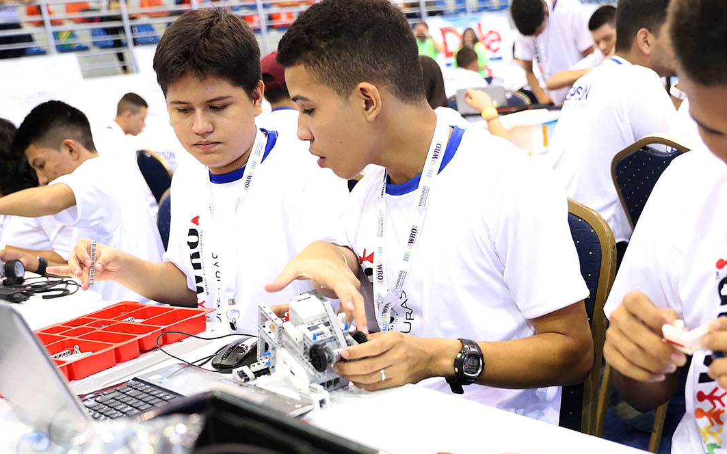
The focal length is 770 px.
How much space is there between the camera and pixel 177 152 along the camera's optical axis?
20.1ft

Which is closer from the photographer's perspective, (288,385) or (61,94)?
(288,385)

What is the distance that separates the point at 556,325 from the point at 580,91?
6.19 ft

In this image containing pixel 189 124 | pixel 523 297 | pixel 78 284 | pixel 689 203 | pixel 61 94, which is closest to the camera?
pixel 689 203

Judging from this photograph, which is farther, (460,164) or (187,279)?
(187,279)

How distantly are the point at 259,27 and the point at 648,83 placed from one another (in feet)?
26.2

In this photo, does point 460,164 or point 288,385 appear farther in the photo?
point 460,164

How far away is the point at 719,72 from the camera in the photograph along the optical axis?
3.40 feet

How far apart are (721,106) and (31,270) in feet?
9.07

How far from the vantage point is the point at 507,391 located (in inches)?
68.6

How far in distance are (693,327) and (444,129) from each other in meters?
0.73

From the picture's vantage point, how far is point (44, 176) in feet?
11.5

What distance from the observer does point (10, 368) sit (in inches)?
49.8

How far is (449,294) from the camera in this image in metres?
1.75

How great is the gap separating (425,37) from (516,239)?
31.1 feet

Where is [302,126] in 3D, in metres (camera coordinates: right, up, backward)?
(-0.14, 0.23, -1.82)

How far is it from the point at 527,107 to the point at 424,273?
426 cm

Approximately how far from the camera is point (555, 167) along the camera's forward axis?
133 inches

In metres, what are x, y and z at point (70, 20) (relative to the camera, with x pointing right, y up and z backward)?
(-3.72, 2.62, -10.10)

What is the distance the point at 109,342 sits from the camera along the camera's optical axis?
5.97 ft

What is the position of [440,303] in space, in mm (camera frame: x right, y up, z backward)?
(176, -176, -1762)

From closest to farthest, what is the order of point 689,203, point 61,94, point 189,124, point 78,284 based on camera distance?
point 689,203, point 189,124, point 78,284, point 61,94

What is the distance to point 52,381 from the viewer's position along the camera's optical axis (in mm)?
1126
